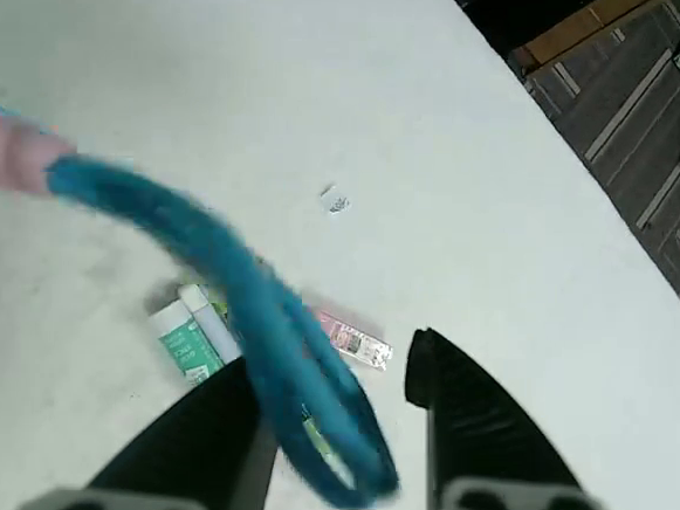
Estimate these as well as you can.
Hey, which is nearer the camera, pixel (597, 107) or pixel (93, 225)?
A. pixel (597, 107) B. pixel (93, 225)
B. pixel (93, 225)
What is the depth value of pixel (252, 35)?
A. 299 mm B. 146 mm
A. 299 mm
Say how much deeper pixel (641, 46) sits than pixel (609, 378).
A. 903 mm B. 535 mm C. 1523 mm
A. 903 mm
